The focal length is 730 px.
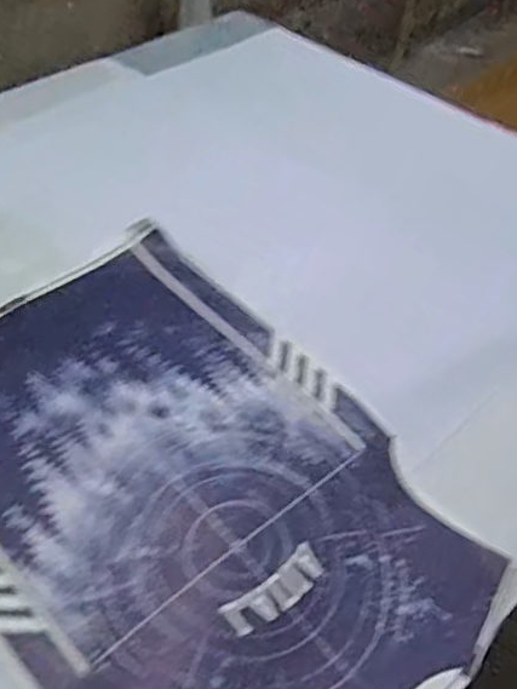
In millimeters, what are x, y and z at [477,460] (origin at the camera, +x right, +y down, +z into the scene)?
(272, 148, 900)

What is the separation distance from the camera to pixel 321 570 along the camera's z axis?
77.5 cm

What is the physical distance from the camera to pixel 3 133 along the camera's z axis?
50.90 inches

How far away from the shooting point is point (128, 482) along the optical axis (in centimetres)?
82.8

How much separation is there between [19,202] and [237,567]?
2.368ft

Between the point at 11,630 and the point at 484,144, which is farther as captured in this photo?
the point at 484,144

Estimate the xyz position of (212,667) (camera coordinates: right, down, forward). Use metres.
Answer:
(-0.046, 0.323, 0.696)

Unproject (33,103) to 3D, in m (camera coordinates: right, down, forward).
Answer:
(-0.400, -0.419, 1.337)

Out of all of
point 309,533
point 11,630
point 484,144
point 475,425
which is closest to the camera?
point 11,630

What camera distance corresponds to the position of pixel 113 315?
100.5 cm

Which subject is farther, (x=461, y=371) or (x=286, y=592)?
(x=461, y=371)

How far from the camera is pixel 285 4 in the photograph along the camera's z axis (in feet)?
8.855

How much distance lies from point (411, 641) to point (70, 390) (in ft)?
1.631

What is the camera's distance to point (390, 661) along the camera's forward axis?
0.717 m

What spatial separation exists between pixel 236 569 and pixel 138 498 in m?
0.142

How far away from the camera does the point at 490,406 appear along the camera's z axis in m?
0.959

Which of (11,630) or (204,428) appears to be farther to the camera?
(204,428)

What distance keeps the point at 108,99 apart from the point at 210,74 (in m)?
0.204

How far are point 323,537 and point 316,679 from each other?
6.11 inches

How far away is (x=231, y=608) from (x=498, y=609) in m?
0.284

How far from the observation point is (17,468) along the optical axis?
0.834 metres

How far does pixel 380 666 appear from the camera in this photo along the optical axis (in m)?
0.713

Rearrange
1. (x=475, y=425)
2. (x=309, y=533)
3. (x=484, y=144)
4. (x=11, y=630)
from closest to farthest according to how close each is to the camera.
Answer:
1. (x=11, y=630)
2. (x=309, y=533)
3. (x=475, y=425)
4. (x=484, y=144)
